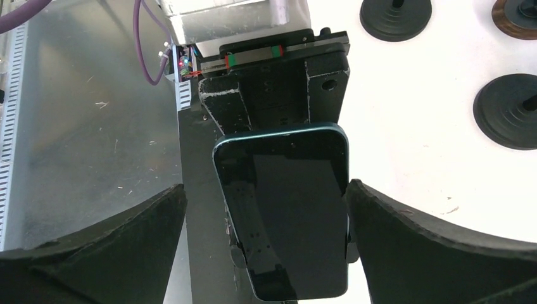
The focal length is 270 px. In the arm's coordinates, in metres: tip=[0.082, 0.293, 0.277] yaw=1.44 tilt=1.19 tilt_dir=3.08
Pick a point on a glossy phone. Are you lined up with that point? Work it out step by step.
Glossy phone: at (282, 166)
Going straight down, the gripper lands at: (266, 187)
Offset right in the picture ≈ 0.010 m
Offset up in the picture ≈ 0.008 m
Picture right, in the arm's axes = (cos(yaw), sin(yaw)) = (cos(1.44), sin(1.44)) = (0.130, 0.991)
Picture up, in the arm's axes = (-sin(yaw), cos(yaw)) = (-0.991, 0.130)
Move = offset right * picture right + offset up * picture up = 0.010 * (0.130, 0.991) + 0.008 * (-0.991, 0.130) = (-0.007, 0.011) m
Target = tip + move = (0.082, 0.293) + (-0.007, 0.011) = (0.075, 0.304) m
Length of the move = sqrt((-0.007)^2 + 0.011^2) = 0.013 m
Lined up (within 0.02 m)? 0.013 < 0.02, so yes
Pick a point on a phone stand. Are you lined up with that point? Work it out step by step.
Phone stand: at (394, 19)
Going straight down, the gripper lands at: (266, 187)
Offset right in the picture ≈ 0.169 m
Offset up in the picture ≈ 0.320 m
Picture right, in the arm's axes = (cos(yaw), sin(yaw)) = (cos(1.44), sin(1.44)) = (0.130, 0.991)
Picture up, in the arm's axes = (-sin(yaw), cos(yaw)) = (-0.991, 0.130)
Move = offset right * picture right + offset up * picture up = 0.169 * (0.130, 0.991) + 0.320 * (-0.991, 0.130) = (-0.295, 0.209) m
Target = tip + move = (0.082, 0.293) + (-0.295, 0.209) = (-0.213, 0.502) m
Length of the move = sqrt((-0.295)^2 + 0.209^2) = 0.362 m
Lined up (within 0.02 m)? 0.362 >= 0.02, so no
